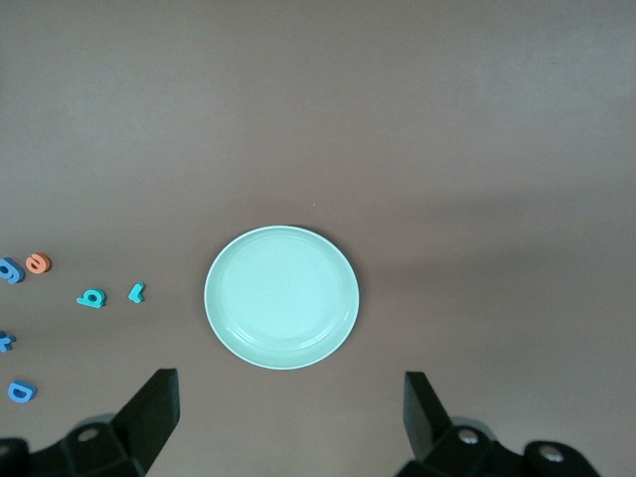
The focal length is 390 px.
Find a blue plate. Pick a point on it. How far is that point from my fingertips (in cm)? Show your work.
Where the fingertips would meet: at (295, 380), depth: about 16.4 cm
Blue plate: at (281, 292), depth: about 51.5 cm
Forward = object depth - fingertip depth = 51.5 - 16.4 = 35.1 cm
Right of the fingertips: about -4.1 cm
Down from the fingertips: about 1.1 cm
Distance = sqrt(forward^2 + right^2 + down^2) = sqrt(35.1^2 + (-4.1)^2 + 1.1^2) = 35.4 cm
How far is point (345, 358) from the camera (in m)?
0.54
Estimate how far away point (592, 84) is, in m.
0.46
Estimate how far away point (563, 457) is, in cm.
9.3
